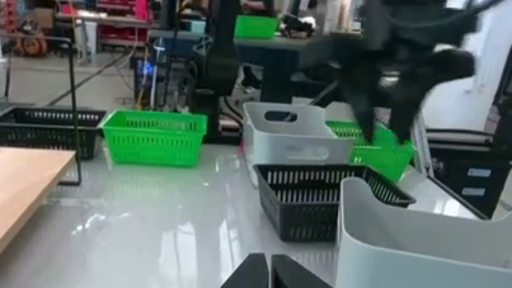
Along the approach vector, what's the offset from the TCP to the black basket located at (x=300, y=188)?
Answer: roughly 401 mm
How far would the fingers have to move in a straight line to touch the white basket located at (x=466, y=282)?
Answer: roughly 235 mm
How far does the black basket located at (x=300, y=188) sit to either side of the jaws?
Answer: right 75 mm
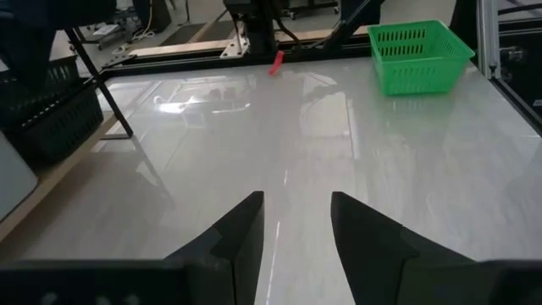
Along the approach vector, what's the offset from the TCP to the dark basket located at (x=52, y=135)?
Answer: roughly 196 mm
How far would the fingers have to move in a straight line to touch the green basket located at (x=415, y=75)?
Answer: roughly 332 mm
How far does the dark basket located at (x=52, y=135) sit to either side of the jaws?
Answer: left 259 mm
